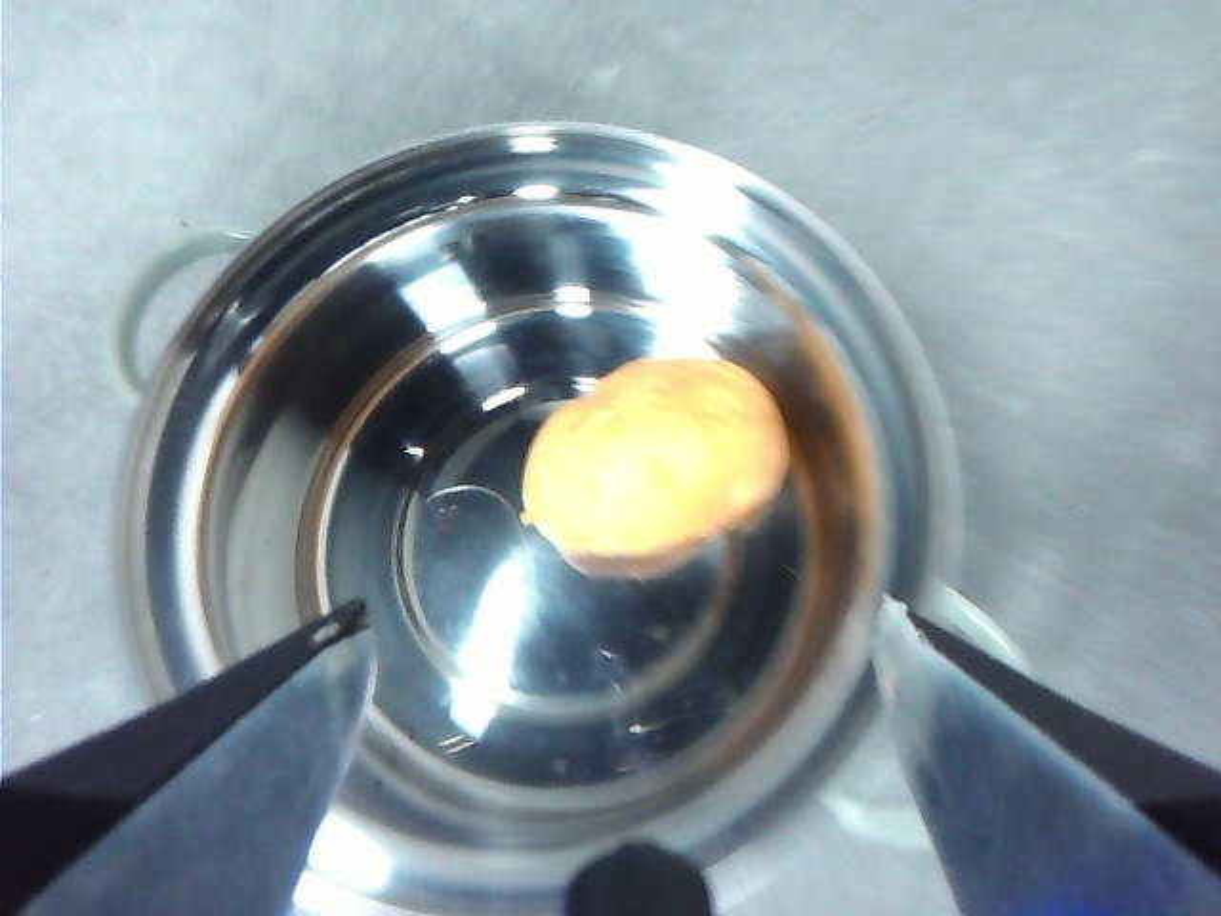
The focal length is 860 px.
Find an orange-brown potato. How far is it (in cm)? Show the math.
Position in the image: (653, 464)
Edges: (537, 528), (773, 399)
Apparent span = √((773 − 537)² + (528 − 399)²) = 269 px
Real span ≈ 8.9 cm
Depth = focal length × real span / apparent span = 860 × 8.9 / 269 = 28.5 cm
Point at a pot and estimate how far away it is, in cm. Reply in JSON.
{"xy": [184, 479], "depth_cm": 25.6}
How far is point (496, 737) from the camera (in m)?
0.320
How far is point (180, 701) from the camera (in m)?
0.080
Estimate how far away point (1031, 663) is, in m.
0.348
